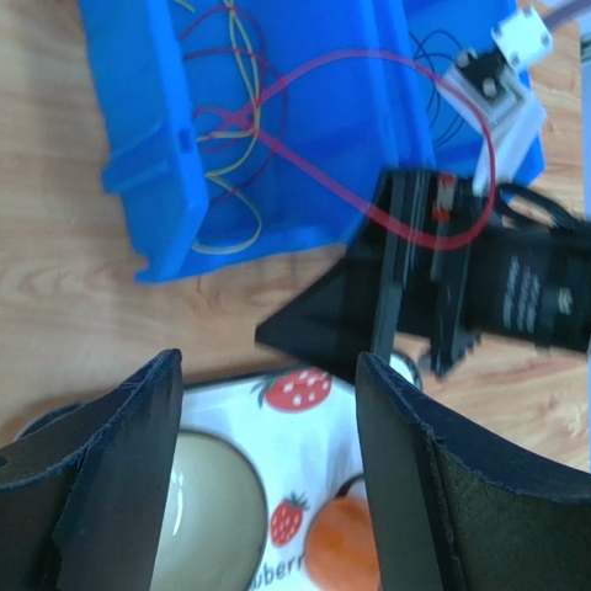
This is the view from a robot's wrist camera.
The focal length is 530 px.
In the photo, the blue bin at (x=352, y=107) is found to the right of the gripper.
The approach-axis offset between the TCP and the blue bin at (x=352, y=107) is 229 mm.
